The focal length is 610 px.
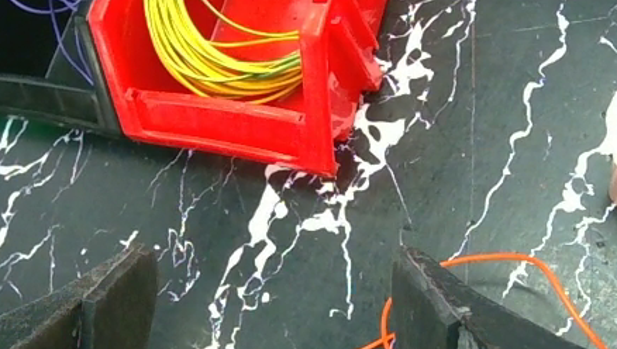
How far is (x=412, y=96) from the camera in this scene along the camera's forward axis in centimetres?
29.6

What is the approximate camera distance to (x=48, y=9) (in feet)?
1.276

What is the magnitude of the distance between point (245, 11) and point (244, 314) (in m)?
0.169

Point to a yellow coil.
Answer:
(226,0)

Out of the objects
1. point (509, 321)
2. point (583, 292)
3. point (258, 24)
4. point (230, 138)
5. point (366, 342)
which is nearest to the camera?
point (509, 321)

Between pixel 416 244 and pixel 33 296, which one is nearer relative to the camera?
pixel 416 244

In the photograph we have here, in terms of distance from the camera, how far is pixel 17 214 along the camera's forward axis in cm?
37.4

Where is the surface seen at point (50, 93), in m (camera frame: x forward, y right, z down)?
(0.334, -0.142, -0.044)

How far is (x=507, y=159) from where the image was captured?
26.8 centimetres

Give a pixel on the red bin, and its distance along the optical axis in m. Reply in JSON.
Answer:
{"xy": [352, 28], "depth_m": 0.261}

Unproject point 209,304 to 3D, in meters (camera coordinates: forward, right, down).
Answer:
(0.301, -0.049, 0.065)

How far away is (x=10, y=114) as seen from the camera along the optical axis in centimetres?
35.8

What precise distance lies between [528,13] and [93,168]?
25.3cm

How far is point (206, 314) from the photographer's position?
11.80 inches

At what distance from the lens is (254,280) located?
296 mm

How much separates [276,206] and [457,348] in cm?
21.8

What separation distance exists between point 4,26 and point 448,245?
288 millimetres

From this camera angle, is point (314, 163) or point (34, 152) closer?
point (314, 163)

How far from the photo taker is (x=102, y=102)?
12.26 inches
